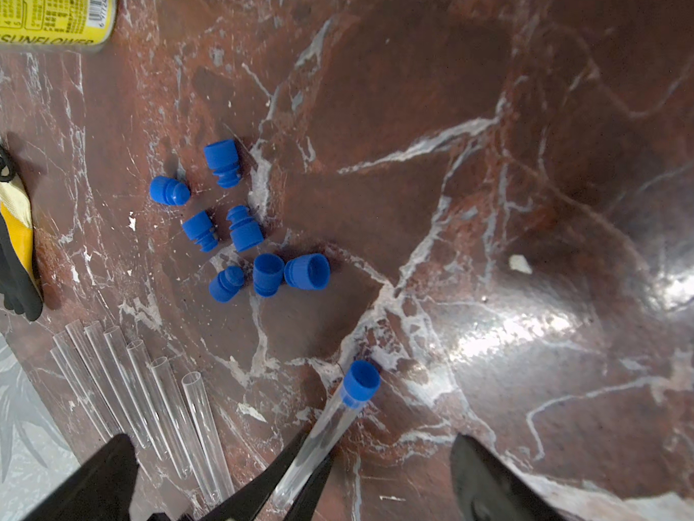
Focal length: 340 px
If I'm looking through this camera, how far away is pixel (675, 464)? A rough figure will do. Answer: Around 0.13 m.
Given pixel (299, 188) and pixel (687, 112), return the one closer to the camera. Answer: Pixel (687, 112), by the look of it.
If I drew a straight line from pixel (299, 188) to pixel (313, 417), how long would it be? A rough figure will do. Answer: Looks like 0.13 m.
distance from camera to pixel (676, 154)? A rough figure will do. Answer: Maybe 0.10 m.
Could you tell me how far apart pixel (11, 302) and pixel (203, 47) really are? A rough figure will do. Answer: About 0.47 m apart.
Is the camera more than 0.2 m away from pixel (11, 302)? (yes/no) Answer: yes
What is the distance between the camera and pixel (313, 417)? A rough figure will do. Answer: Approximately 0.22 m.
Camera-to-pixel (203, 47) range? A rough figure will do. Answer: Close to 0.15 m.
